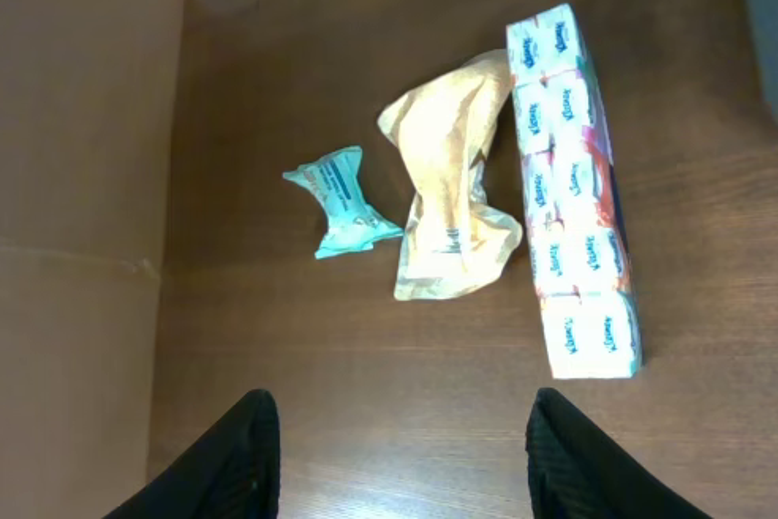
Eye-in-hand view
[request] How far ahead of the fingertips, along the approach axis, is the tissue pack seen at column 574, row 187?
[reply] 26cm
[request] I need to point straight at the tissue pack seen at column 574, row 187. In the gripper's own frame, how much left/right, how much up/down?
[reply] right by 10cm / down by 5cm
